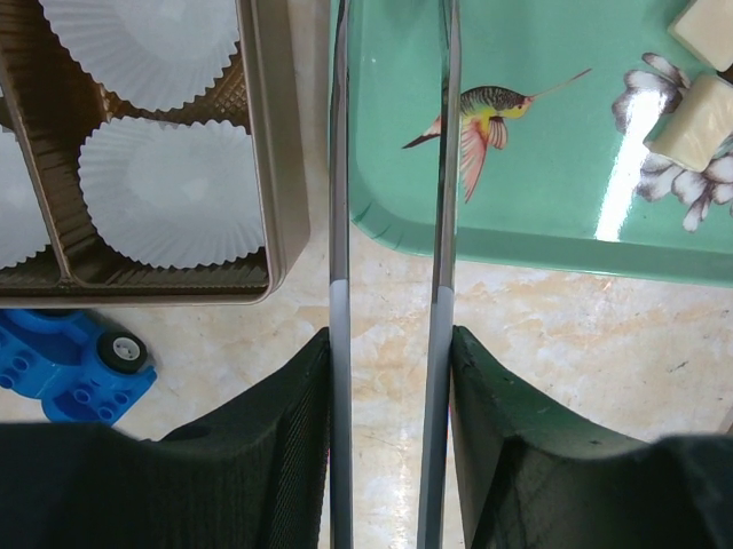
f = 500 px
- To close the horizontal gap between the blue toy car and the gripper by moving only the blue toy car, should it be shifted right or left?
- right
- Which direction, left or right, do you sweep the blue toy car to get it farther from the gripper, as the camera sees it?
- left
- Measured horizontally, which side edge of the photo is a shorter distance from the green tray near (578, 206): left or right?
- right
